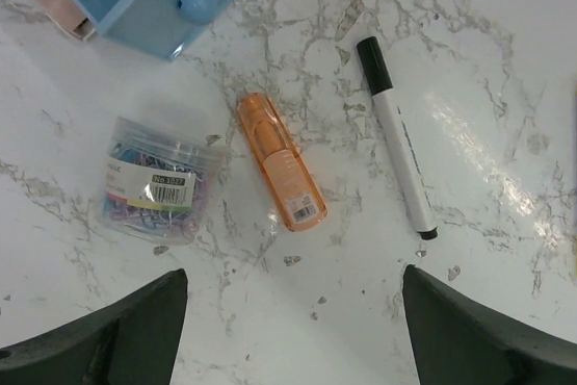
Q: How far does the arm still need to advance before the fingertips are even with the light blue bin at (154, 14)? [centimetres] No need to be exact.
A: about 11 centimetres
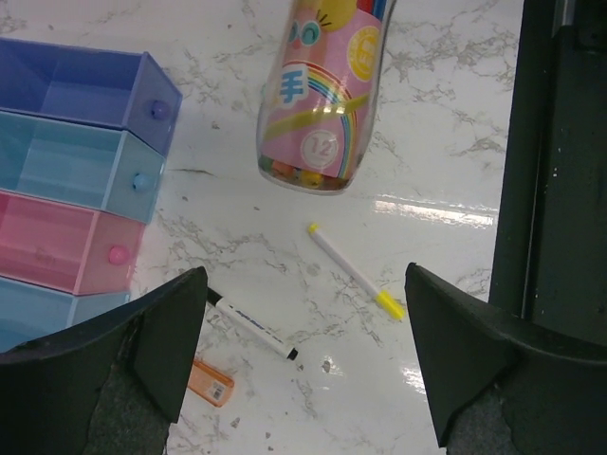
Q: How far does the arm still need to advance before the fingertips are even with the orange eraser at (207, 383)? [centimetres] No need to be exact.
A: about 3 centimetres
